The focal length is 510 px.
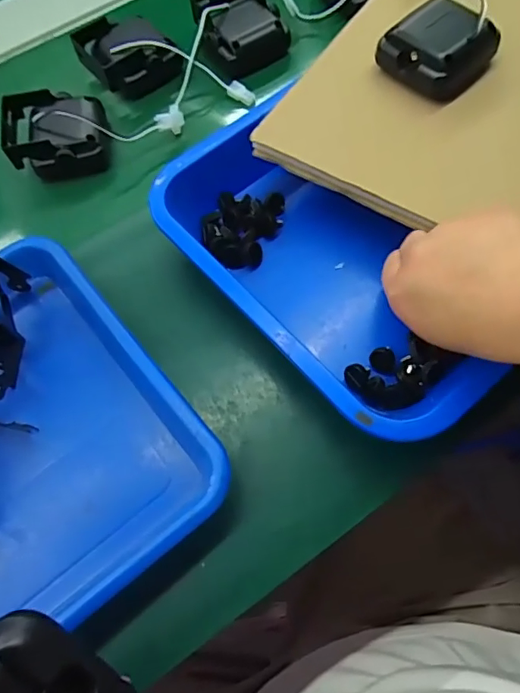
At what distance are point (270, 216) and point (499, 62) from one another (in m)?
0.198

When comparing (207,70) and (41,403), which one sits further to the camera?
(207,70)

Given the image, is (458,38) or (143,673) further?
(458,38)

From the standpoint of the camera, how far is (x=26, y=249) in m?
0.369

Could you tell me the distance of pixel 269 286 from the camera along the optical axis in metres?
0.377

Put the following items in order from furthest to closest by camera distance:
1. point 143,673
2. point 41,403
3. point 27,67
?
point 27,67
point 41,403
point 143,673

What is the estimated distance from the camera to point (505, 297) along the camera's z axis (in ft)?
0.790

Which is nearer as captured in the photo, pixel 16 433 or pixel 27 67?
pixel 16 433

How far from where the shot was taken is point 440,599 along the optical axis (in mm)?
451

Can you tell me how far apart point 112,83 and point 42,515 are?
0.373 meters

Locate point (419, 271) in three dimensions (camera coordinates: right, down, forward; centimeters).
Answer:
(8.4, -4.0, 26.9)

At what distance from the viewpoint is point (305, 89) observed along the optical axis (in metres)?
0.383

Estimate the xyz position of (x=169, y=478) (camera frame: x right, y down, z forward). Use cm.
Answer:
(-5.7, 8.3, 32.0)

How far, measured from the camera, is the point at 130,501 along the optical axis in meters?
0.317

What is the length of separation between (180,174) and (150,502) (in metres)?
0.230

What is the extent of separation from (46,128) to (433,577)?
0.517 m

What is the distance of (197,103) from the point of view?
0.466 metres

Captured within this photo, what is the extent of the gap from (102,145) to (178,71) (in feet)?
0.366

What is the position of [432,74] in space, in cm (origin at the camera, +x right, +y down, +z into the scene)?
(12.0, -18.9, 35.5)

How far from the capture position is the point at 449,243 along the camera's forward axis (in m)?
0.263

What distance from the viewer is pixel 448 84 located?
0.357m

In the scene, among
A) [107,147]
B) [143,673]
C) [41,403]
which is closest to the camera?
[143,673]

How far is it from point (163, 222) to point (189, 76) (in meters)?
0.189
